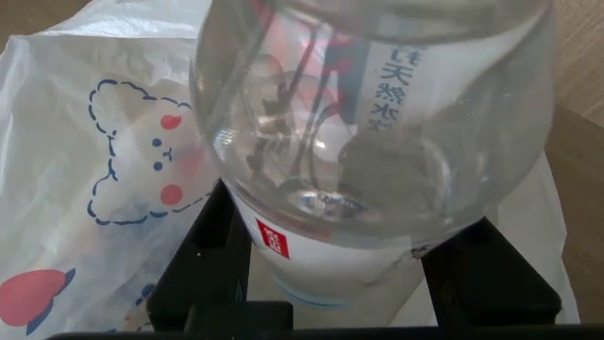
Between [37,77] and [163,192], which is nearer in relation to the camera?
[37,77]

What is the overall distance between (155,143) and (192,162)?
26 mm

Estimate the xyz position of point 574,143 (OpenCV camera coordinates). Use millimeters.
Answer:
(207, -19, 232)

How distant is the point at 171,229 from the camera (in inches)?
7.37

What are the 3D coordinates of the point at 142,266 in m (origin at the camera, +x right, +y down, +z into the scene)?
(-0.089, 0.056, 0.173)

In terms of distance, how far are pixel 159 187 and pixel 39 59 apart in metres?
0.09

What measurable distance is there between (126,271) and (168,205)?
0.142 feet

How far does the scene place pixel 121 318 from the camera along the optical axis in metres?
0.16

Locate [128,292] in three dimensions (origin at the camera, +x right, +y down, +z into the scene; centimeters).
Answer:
(-9.4, 6.7, 16.7)

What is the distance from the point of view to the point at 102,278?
16.2 cm

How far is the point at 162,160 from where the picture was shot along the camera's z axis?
0.20 meters

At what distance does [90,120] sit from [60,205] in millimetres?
49

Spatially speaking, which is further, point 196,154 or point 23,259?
point 196,154

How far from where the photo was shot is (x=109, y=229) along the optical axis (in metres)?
0.18

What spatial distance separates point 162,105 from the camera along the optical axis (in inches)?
7.73

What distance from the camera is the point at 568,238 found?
7.76 inches

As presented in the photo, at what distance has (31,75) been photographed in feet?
0.46

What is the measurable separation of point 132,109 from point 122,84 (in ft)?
0.05

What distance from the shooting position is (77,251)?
164mm

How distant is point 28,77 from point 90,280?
103mm
